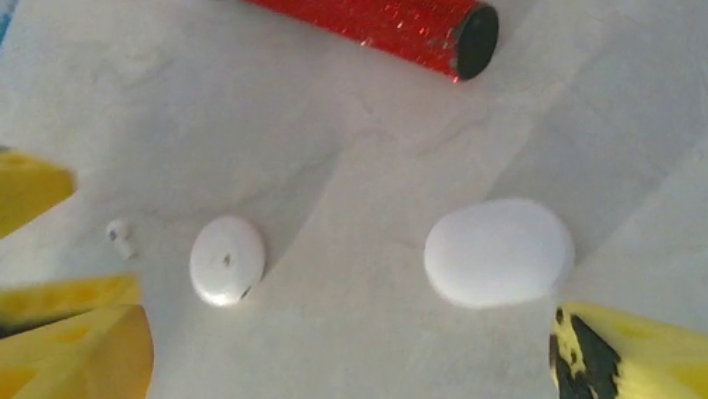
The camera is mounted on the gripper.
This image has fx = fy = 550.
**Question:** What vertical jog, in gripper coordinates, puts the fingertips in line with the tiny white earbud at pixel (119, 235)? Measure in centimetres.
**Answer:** Down by 16.7 centimetres.

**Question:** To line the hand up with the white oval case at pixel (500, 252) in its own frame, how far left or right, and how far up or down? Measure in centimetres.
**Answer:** Right by 6.2 centimetres / down by 7.0 centimetres.

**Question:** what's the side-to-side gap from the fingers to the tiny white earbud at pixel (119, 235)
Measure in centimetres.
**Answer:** Left by 15.7 centimetres.

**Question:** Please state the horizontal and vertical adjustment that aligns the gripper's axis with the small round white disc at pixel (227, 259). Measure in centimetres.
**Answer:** Left by 6.5 centimetres / down by 13.0 centimetres.

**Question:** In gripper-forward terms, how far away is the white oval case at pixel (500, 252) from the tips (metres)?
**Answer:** 0.107 metres.

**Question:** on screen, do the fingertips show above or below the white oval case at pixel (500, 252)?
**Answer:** Below.

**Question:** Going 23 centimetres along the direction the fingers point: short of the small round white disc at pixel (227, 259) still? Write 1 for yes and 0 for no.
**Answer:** 0

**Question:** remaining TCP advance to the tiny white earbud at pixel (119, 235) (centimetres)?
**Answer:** 24.2 centimetres.

